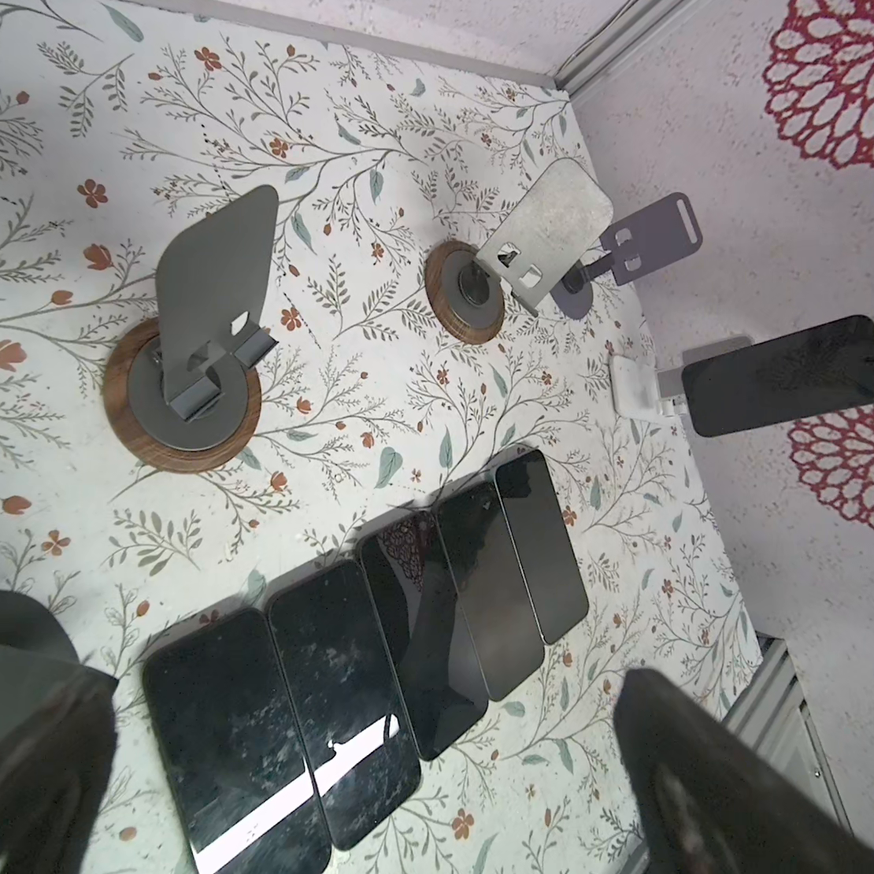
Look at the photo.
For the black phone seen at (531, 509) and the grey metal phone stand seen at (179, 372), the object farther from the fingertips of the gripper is the black phone.
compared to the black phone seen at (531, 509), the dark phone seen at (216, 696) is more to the left in this shot.
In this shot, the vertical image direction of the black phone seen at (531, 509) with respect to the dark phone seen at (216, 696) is up.
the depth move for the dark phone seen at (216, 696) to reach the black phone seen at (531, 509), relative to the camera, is farther
